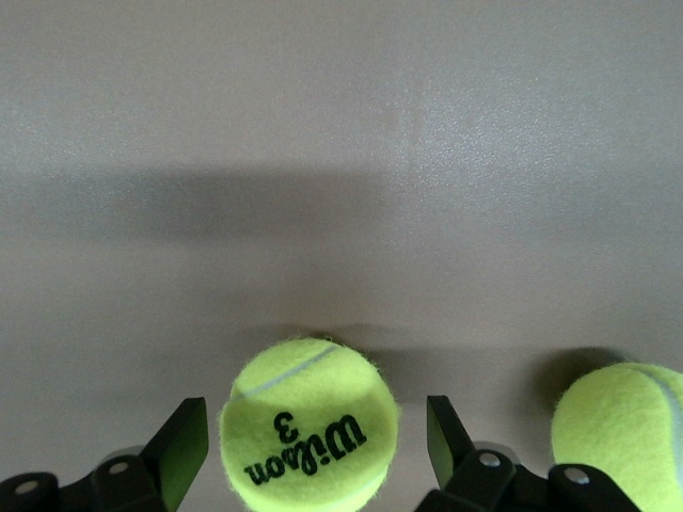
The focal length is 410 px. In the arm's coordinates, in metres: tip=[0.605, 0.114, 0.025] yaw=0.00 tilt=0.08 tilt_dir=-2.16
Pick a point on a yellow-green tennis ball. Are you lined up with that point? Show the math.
Yellow-green tennis ball: pixel (308, 425)
Going straight down, the gripper lands at: (316, 407)
Gap right in the image ≈ 0.000 m
Gap up in the image ≈ 0.008 m (measured in the arm's xy plane; from this camera angle, the point appears below the landing spot)
Image right, in the arm's axes = (cos(yaw), sin(yaw)) = (cos(0.00), sin(0.00)) = (1.000, 0.000)
Image up, in the arm's axes = (-sin(yaw), cos(yaw)) = (0.000, 1.000)
Move = gap right * image right + gap up * image up = 0.000 * (1.000, 0.000) + 0.008 * (0.000, 1.000) = (0.000, 0.008) m
Target = tip + move = (0.605, 0.114) + (0.000, 0.008) = (0.605, 0.122) m
Length of the move = sqrt(0.000^2 + 0.008^2) = 0.008 m
Lined up (within 0.02 m)? 0.008 < 0.02, so yes
